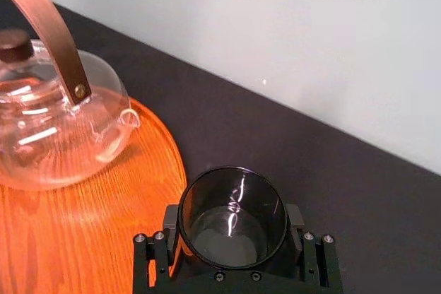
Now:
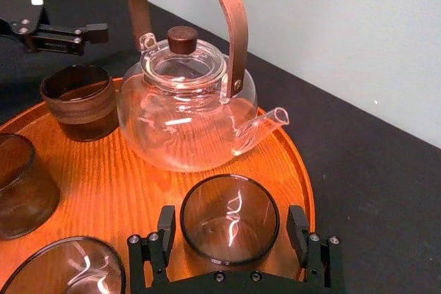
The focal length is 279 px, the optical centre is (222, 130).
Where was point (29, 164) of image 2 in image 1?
out of view
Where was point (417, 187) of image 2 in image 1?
[295, 163]
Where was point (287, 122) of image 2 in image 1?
[138, 124]
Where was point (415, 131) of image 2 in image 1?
[299, 106]
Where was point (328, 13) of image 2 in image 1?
out of view
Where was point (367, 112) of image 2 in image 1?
[256, 93]
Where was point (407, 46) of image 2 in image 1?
[276, 25]
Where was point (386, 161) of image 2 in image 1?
[269, 141]
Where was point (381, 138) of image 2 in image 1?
[268, 118]
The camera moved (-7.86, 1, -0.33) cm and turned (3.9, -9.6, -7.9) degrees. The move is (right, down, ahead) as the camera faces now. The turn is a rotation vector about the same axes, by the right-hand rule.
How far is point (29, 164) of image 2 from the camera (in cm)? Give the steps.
In image 1: out of view, so can't triangulate
Estimated depth ≈ 20.8 cm
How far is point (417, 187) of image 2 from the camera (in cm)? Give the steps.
In image 1: (295, 163)
Lens distortion: small
Without the rotation = (295, 163) rotated by (-3.9, 9.6, 7.9) degrees = (342, 199)
Parallax in x = 342 - 417 = -75 px
Pixels from centre = 342 - 222 = 120 px
Depth = (focal length * move right - pixels from centre * move ahead) / parallax = (279 * (-7.86) - 120 * (-0.33)) / (-75) = (-2192.94 - (-39.6)) / (-75) = -2153.34 / (-75) = 28.7 cm
